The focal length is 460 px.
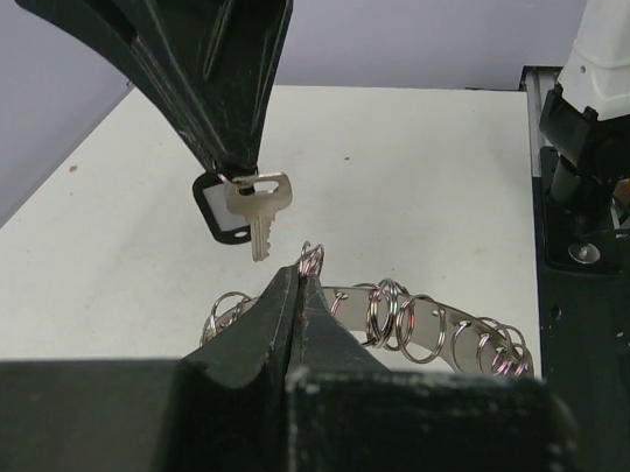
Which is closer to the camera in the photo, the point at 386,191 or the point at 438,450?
the point at 438,450

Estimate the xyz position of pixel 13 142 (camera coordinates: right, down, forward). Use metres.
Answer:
(-0.462, -0.143, 0.693)

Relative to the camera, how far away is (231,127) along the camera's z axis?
0.160 metres

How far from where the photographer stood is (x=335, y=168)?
63.0cm

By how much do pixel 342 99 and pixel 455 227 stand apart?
324 mm

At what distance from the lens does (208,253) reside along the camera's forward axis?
555mm

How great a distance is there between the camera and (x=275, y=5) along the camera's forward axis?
17.8 centimetres

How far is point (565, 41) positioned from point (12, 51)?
827 millimetres

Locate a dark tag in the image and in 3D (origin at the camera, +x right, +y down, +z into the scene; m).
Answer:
(216,208), at (-0.038, -0.011, 0.179)

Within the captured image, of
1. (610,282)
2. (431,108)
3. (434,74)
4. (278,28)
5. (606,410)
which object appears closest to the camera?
(278,28)

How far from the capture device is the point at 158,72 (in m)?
0.165

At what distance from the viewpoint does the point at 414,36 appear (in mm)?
732

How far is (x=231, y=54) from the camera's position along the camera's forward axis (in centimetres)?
16.6

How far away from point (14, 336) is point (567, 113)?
2.067ft

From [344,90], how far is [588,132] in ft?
1.407

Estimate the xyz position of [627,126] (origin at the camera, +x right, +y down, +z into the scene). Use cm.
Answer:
(28.4, -10.0, 41.2)

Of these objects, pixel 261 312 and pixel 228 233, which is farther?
pixel 228 233

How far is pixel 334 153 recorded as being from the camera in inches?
25.66

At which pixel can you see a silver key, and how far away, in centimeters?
(258, 211), 17.1 centimeters
